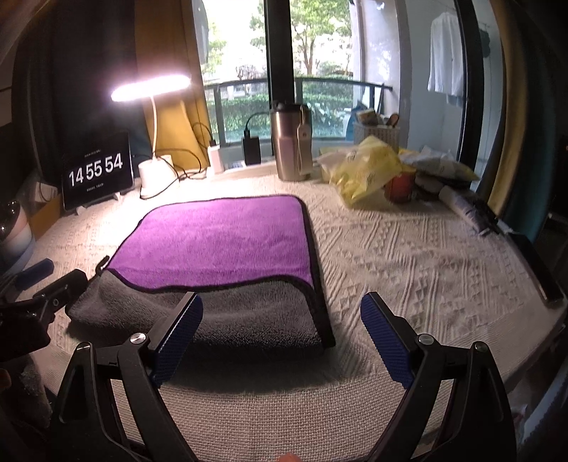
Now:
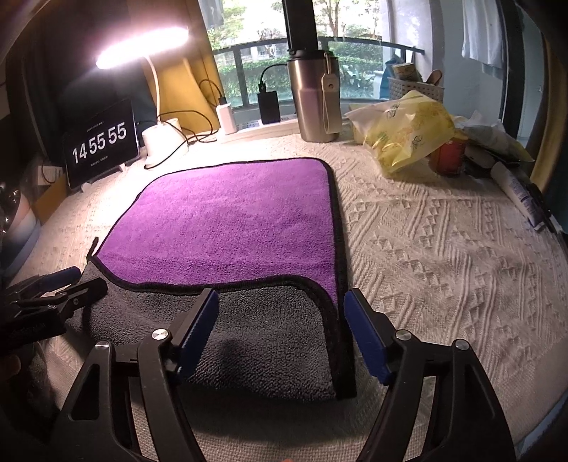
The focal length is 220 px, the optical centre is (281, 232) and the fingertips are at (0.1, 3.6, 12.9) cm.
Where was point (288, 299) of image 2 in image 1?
[280, 289]
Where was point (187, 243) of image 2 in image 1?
[195, 258]
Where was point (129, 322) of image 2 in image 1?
[160, 313]
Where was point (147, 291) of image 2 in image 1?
[165, 292]
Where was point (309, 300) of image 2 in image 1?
[295, 288]
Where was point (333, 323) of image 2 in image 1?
[313, 298]
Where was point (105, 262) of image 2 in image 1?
[117, 274]
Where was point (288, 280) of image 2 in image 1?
[278, 277]
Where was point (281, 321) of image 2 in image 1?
[277, 302]
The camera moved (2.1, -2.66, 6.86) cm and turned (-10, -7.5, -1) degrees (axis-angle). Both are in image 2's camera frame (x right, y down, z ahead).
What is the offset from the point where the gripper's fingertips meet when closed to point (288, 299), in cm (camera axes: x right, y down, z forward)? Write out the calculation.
In image 1: (280, 289)
Lens distortion: small
With the camera's turn undone = (280, 289) rotated by (10, 7.5, 1) degrees = (308, 250)
Parallax in y = 250 - 299 = -49 px
Pixels from centre = 250 - 232 = 18 px
Depth = (focal length · move down - pixels from centre · move ahead) / parallax = (220 · (-2.66) - 18 · 6.86) / (-49) = (-585.2 - 123.48) / (-49) = -708.68 / (-49) = 14.5 cm
Right of the camera = (x - centre x) · depth / focal length = (288 - 281) · 14.5 / 220 = 0.5 cm
Down from the camera = (y - centre y) · depth / focal length = (299 - 232) · 14.5 / 220 = 4.4 cm
From the fingertips = (right, down, depth) - fingertips = (0.5, 4.4, 14.5) - (0.1, 3.6, 12.9) = (0.4, 0.8, 1.6) cm
Between the fingers? maybe
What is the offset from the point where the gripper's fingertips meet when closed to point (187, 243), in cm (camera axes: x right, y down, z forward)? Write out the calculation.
In image 1: (195, 258)
Lens distortion: small
With the camera's turn undone = (195, 258) rotated by (10, 7.5, 1) degrees = (227, 218)
Parallax in x = 227 - 187 = 40 px
Pixels from centre = 227 - 281 = -54 px
Depth = (focal length · move right - pixels from centre · move ahead) / parallax = (220 · 2.1 - (-54) · 6.86) / 40 = (462 - (-370.44)) / 40 = 832.44 / 40 = 20.8 cm
Right of the camera ≈ -9.5 cm
Down from the camera ≈ 1.2 cm
From the fingertips = (right, down, depth) - fingertips = (-9.5, 1.2, 20.8) - (0.1, 3.6, 12.9) = (-9.6, -2.4, 7.9) cm
Between the fingers? no
